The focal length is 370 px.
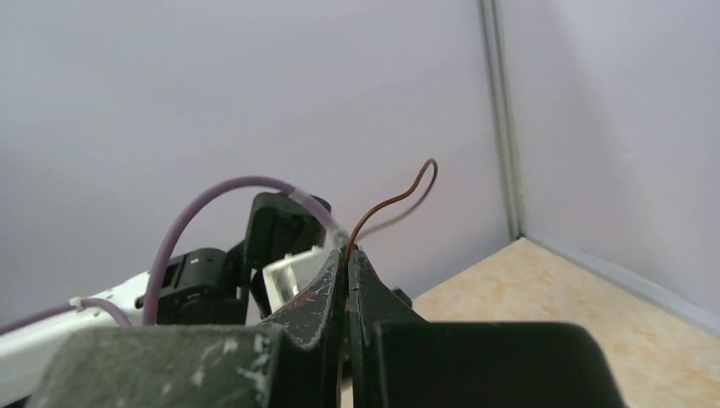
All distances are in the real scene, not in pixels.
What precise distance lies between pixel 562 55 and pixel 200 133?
2.057ft

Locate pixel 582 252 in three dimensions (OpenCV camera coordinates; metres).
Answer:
(0.477, 0.097, 0.781)

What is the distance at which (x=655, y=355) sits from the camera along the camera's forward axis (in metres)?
0.56

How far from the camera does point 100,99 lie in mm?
533

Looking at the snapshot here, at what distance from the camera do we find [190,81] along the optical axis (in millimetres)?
570

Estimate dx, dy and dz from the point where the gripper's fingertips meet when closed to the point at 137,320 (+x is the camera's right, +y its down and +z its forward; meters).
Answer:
(-0.175, 0.070, 0.142)

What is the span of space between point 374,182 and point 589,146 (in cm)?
40.3

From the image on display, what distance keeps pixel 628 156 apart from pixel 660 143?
5.8 centimetres

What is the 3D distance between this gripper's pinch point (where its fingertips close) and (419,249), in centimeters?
71.9

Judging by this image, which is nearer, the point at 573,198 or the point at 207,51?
the point at 207,51

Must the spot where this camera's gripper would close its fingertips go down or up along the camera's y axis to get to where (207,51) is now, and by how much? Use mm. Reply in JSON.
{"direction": "up", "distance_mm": 261}

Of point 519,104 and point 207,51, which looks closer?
point 207,51

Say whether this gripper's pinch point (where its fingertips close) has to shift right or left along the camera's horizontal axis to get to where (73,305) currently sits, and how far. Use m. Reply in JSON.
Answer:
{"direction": "left", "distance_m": 0.240}

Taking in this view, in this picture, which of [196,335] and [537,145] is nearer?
[196,335]

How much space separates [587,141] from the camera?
65.7 cm

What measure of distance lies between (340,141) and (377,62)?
0.16 meters

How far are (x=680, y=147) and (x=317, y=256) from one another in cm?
58.2

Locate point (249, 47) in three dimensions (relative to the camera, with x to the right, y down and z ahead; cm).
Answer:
(-17.8, -25.6, 58.6)

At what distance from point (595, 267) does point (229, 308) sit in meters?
0.73

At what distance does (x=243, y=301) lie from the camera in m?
0.31

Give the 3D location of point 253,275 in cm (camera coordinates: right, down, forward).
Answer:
(-9.5, 6.1, 32.5)

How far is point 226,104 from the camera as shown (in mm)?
600

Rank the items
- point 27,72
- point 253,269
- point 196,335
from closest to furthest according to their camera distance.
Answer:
1. point 196,335
2. point 253,269
3. point 27,72

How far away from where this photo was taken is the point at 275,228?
0.31 metres

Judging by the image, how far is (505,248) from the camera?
87.7cm

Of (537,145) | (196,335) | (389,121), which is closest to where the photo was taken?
(196,335)

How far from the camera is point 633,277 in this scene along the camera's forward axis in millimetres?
685
